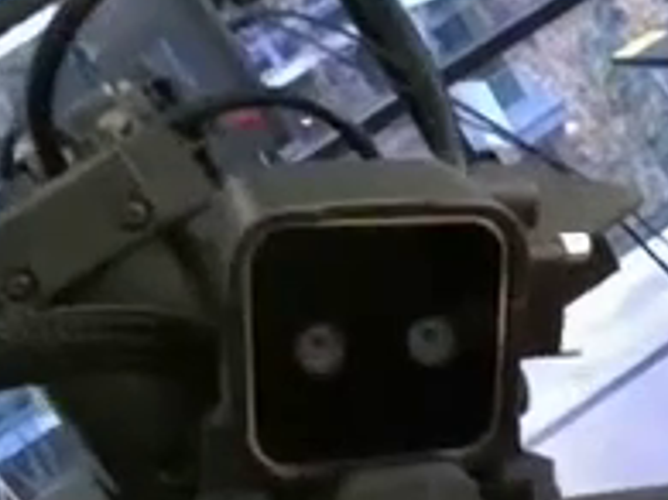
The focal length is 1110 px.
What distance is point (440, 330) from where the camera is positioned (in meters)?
0.159

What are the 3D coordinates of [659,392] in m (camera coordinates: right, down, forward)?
(0.830, 0.362, 2.733)

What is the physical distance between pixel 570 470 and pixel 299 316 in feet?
8.572

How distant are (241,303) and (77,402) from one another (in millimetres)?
32

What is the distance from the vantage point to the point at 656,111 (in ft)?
11.913

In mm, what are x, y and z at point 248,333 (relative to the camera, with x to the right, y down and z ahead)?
(-11, 12, 159)

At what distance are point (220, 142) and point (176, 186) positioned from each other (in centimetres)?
1.5

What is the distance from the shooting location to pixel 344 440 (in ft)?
0.525

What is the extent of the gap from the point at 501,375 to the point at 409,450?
0.017m

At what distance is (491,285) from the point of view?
159 mm

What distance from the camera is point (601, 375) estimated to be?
3.004 m

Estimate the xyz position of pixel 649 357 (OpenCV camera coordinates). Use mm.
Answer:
(854, 291, 2913)

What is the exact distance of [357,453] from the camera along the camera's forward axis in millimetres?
160

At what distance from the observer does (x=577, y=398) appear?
296.9cm

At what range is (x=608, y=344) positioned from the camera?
124.72 inches

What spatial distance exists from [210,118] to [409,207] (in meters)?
0.100

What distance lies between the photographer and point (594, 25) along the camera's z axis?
3580 mm
